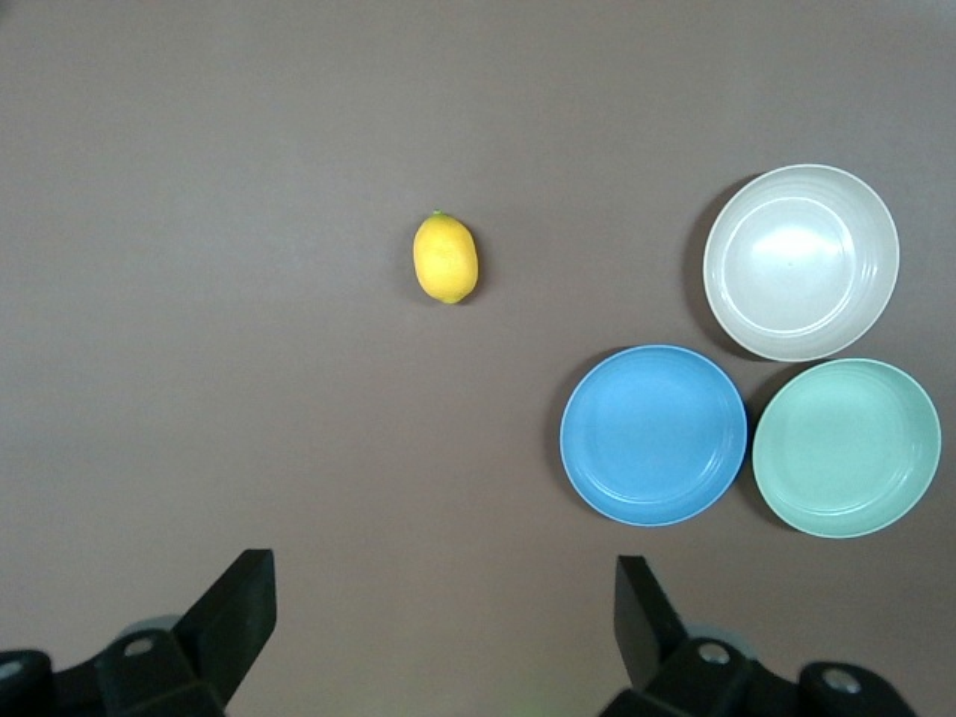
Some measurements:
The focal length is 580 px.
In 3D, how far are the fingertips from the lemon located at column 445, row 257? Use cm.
Something like 42 cm.
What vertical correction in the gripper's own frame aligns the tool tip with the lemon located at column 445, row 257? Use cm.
Move 13 cm up.
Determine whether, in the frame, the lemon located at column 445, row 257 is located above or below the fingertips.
In the frame, the lemon located at column 445, row 257 is above the fingertips.
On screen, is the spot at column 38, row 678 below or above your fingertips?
The spot at column 38, row 678 appears below the fingertips in the shot.
